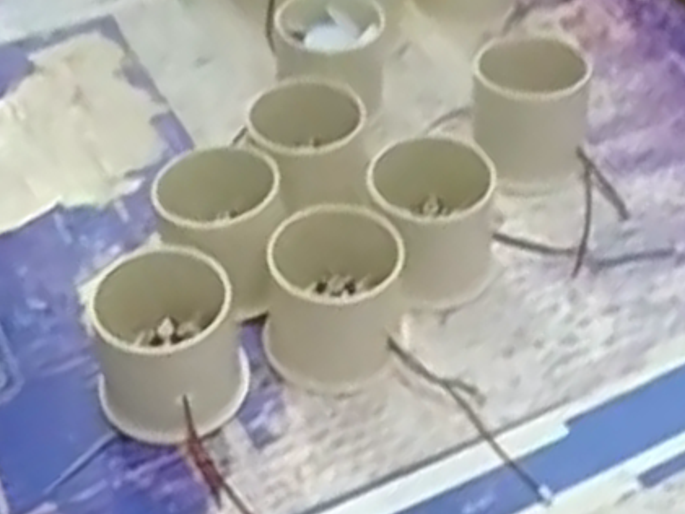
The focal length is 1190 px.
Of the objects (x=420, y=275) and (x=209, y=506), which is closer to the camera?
(x=209, y=506)

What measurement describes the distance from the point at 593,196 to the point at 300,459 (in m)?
0.184

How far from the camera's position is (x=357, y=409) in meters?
0.457

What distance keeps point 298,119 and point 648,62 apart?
0.212m

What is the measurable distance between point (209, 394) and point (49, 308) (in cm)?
8.9

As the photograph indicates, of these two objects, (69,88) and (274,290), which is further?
(69,88)

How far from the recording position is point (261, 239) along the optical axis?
1.518 ft

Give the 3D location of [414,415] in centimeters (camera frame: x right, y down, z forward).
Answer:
(2.7, 6.0, 45.3)

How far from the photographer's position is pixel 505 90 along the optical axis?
1.686ft

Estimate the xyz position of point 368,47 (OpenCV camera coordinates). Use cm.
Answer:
(1.2, -10.0, 56.4)

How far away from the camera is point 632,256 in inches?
19.92

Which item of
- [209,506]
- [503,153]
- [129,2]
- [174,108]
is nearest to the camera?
[209,506]

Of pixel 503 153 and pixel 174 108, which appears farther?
pixel 174 108

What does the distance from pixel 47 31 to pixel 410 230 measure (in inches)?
10.51

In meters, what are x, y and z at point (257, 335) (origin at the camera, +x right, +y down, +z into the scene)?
(-0.034, 0.032, 0.481)

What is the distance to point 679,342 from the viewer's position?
0.474 meters

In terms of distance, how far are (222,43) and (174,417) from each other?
24.8 cm

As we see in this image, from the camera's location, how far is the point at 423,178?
0.488m

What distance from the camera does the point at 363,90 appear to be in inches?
22.65

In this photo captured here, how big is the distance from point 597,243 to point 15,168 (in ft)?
0.867

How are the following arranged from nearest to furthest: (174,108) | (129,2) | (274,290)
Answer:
1. (274,290)
2. (174,108)
3. (129,2)

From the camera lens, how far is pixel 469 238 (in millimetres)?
491

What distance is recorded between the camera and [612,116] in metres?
0.576
